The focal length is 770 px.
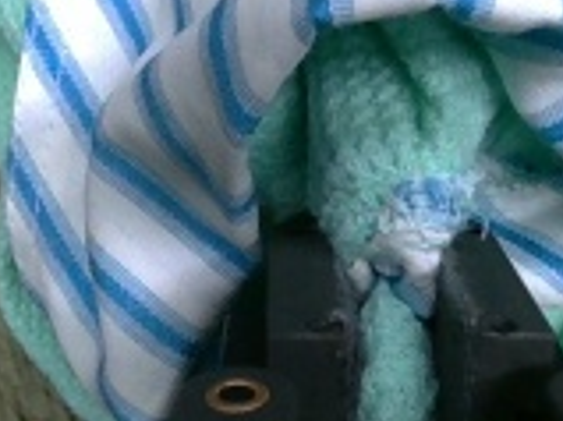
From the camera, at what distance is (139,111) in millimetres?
88

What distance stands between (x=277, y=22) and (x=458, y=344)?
0.126ft

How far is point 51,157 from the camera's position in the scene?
9.8 centimetres

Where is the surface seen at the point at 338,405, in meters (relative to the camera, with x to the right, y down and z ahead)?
(0.006, 0.020, 0.078)

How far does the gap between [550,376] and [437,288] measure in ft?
0.060

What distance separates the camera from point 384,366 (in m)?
0.089

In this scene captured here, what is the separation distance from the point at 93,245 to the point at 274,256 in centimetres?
2.2

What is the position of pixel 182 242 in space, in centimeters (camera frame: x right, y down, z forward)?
(-1.2, 0.4, 9.3)

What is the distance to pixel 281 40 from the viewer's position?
0.076 m

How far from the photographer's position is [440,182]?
9.1 centimetres

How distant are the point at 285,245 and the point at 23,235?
0.034 meters

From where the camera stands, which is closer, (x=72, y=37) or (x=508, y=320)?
(x=508, y=320)

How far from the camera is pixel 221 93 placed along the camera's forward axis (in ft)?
0.268

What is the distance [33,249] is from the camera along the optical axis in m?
0.098

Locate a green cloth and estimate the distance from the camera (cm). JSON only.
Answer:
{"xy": [391, 157], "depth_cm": 9.0}

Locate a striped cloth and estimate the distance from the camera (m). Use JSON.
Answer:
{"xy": [143, 30], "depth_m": 0.099}

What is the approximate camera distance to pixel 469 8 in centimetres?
7.3
